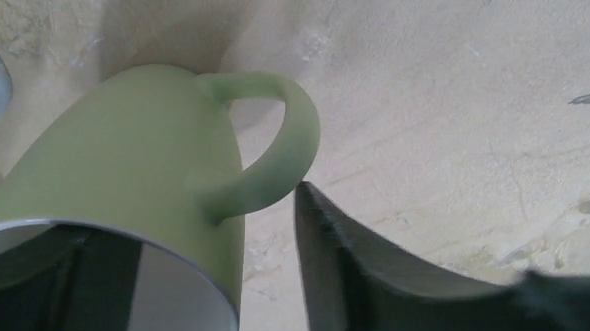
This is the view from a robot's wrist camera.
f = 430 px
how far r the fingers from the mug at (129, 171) about 4.0 centimeters
